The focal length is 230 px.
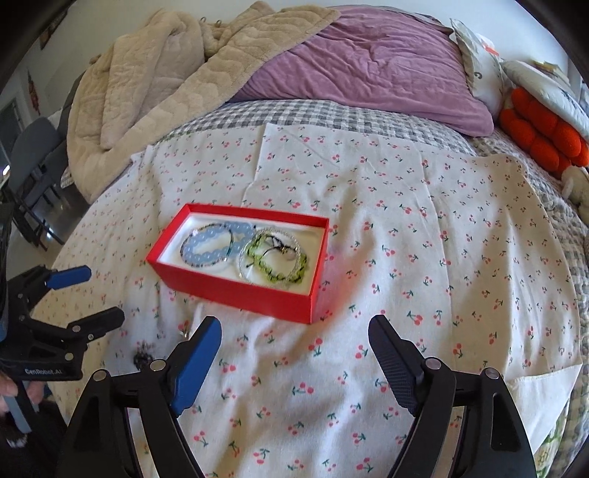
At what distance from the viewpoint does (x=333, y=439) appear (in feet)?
0.471

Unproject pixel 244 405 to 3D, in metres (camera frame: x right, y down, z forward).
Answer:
(-0.046, 0.134, 0.173)

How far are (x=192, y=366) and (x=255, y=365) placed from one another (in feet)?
0.430

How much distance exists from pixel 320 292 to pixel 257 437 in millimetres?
160

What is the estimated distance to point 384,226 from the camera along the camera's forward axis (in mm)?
271

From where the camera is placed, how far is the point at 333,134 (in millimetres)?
361

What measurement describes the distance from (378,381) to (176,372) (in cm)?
17.7

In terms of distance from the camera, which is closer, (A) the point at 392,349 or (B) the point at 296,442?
(A) the point at 392,349

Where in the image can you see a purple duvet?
[368, 66]

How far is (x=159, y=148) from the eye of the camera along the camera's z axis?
1.375 ft

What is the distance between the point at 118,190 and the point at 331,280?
0.541 metres

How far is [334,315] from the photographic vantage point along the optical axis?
0.208 metres

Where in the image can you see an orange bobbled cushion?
(544, 129)

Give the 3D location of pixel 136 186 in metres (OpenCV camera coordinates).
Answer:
(-0.368, -0.166, 0.411)

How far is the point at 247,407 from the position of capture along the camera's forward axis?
17.1 cm

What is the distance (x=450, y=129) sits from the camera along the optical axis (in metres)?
0.416

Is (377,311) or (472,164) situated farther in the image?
(472,164)

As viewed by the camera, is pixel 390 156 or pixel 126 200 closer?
pixel 390 156

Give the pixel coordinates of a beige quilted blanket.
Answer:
(166, 74)

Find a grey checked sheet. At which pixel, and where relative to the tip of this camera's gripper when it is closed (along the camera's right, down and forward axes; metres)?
[295,114], offset (-0.002, -0.337, 0.275)

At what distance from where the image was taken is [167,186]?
1.084ft
